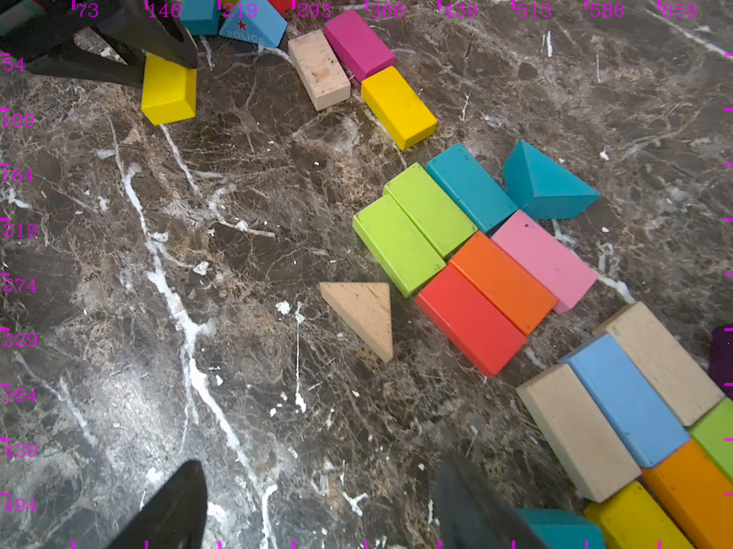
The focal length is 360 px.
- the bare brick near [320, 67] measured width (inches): 1.3
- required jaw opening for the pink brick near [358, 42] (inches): 1.3
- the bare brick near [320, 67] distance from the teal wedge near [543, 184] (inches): 7.1
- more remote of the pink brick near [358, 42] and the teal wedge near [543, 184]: pink brick
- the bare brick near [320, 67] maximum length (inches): 2.5
